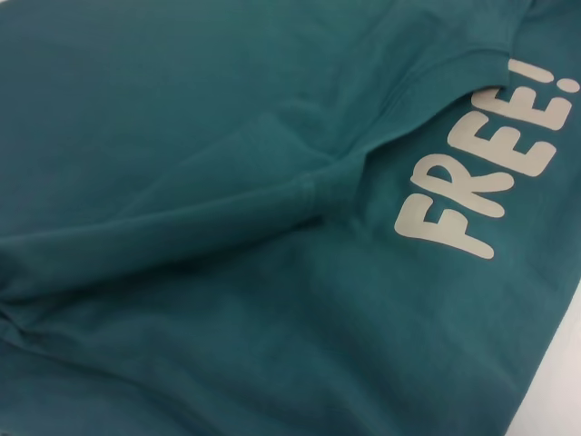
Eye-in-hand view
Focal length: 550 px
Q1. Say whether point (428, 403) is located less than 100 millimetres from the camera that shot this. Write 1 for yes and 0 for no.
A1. 0

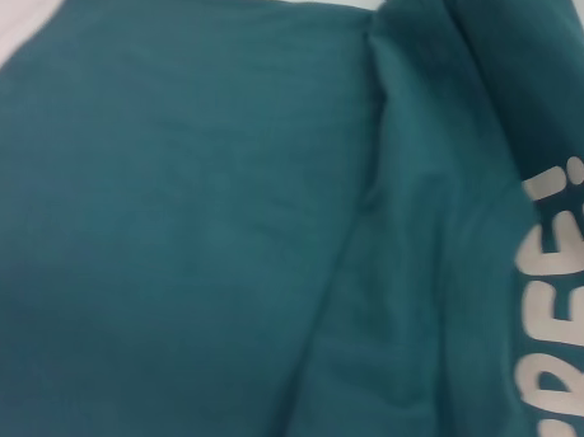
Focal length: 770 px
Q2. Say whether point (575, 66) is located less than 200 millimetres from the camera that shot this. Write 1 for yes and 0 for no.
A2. 0

